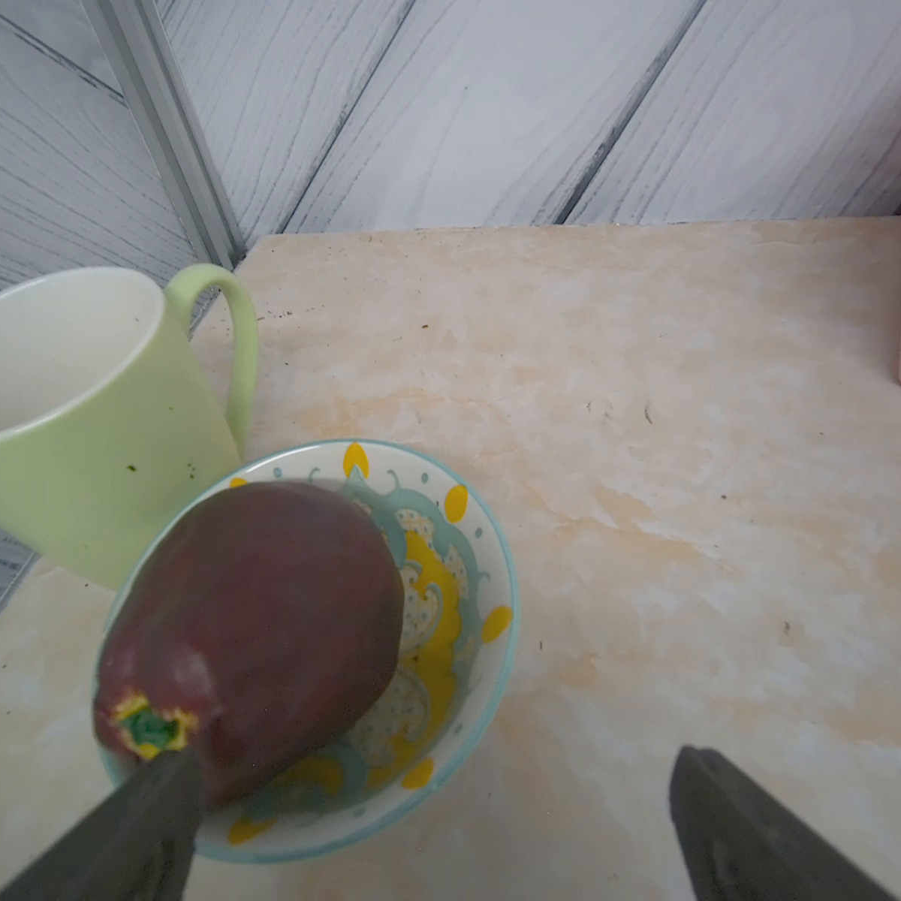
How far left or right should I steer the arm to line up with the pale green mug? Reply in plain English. That's 8 centimetres to the left.
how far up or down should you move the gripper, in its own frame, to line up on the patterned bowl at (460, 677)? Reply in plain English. It's 4 centimetres down.
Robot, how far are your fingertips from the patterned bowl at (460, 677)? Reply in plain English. Roughly 6 centimetres.
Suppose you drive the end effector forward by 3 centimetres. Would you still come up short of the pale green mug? Yes
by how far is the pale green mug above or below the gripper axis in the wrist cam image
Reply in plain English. A correction of 4 centimetres up.
